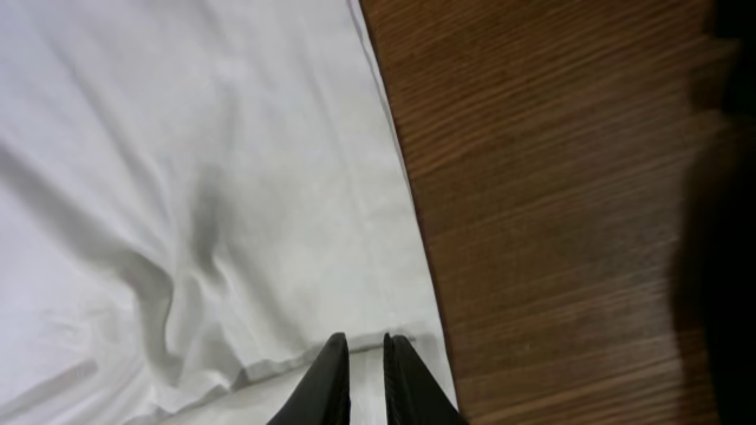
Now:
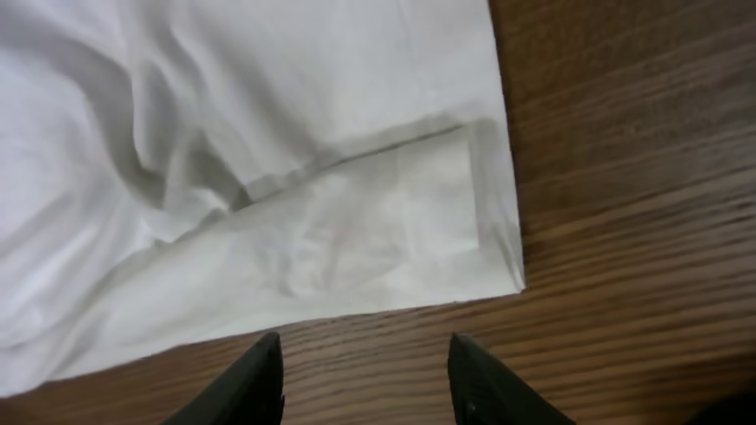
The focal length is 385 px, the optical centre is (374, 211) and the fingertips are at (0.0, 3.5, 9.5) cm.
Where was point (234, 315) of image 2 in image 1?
out of view
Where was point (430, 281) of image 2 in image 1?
out of view
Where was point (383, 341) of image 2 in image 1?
out of view
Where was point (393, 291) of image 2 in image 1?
out of view
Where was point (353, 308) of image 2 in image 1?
out of view
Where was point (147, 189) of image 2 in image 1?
[167, 370]
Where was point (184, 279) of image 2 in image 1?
out of view
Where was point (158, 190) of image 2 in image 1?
[176, 371]
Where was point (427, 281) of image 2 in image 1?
out of view
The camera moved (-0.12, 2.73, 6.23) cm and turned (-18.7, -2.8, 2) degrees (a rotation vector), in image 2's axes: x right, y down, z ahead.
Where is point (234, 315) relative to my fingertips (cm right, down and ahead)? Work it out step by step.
Same point in image 1: out of view, so can't triangulate
Estimated depth ≈ 18.7 cm
Right of the camera = (x − centre x) × depth ÷ focal length = (234 − 374) × 18.7 ÷ 385 = -6.8 cm
Down from the camera = (y − centre y) × depth ÷ focal length = (315 − 211) × 18.7 ÷ 385 = 5.1 cm
From the fingertips = (right, down, depth) − fingertips = (-6.8, 5.1, 18.7) − (0.0, 3.5, 9.5) = (-6.8, 1.6, 9.2) cm
Between the fingers? no
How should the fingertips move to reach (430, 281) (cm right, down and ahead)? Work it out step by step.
Same point in image 1: out of view, so can't triangulate
Estimated depth ≈ 15.4 cm
Right of the camera = (x − centre x) × depth ÷ focal length = (430 − 374) × 15.4 ÷ 385 = 2.2 cm
Down from the camera = (y − centre y) × depth ÷ focal length = (281 − 211) × 15.4 ÷ 385 = 2.8 cm
From the fingertips = (right, down, depth) − fingertips = (2.2, 2.8, 15.4) − (0.0, 3.5, 9.5) = (2.2, -0.7, 5.9) cm
Between the fingers? no
